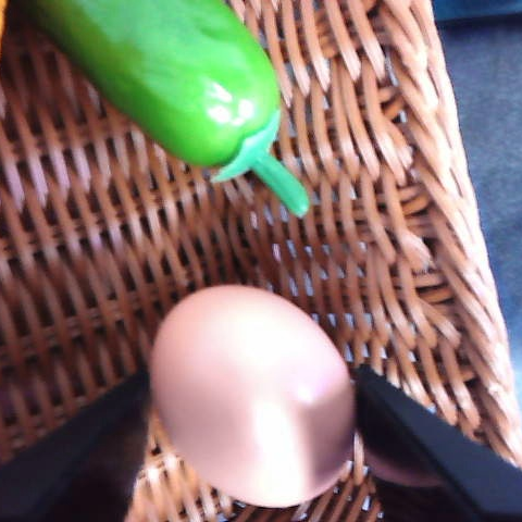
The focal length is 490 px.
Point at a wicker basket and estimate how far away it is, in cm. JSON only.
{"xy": [77, 231], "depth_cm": 12.3}
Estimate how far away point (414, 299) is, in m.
0.119
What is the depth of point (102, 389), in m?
0.127
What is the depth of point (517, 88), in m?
0.209
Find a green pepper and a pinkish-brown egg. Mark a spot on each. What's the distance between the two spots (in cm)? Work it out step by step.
Green pepper: pixel (178, 64), depth ≈ 9.8 cm
Pinkish-brown egg: pixel (251, 386), depth ≈ 10.1 cm
Difference across the image ≈ 6.6 cm
Depth difference = 10.1 − 9.8 = 0.3 cm
Total distance = √(difference across the image² + depth difference²) = √(6.6² + 0.3²) = 6.6 cm
